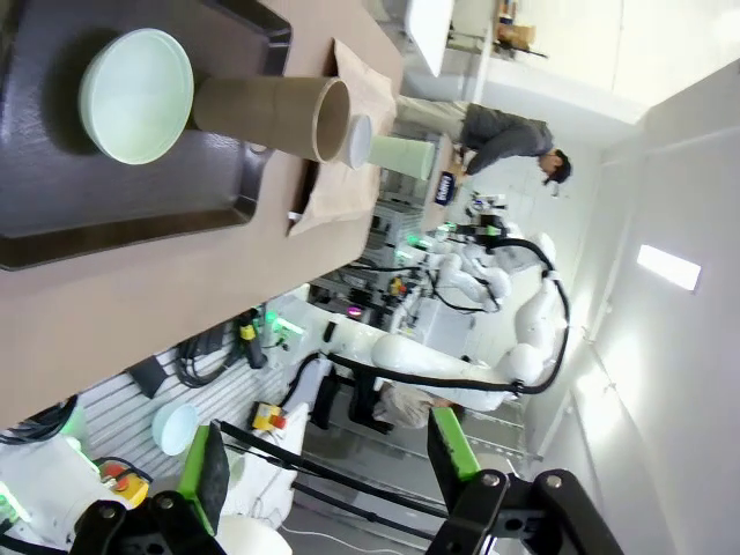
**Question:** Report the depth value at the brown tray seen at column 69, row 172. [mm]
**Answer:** 295 millimetres

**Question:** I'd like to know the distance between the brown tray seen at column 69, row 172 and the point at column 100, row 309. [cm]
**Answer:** 15.0 centimetres

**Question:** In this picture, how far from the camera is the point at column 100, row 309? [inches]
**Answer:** 14.9 inches

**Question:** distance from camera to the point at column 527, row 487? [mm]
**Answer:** 97 millimetres

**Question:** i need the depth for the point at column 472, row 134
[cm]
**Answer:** 242.8 centimetres

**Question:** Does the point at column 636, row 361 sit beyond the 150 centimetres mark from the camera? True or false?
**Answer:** true

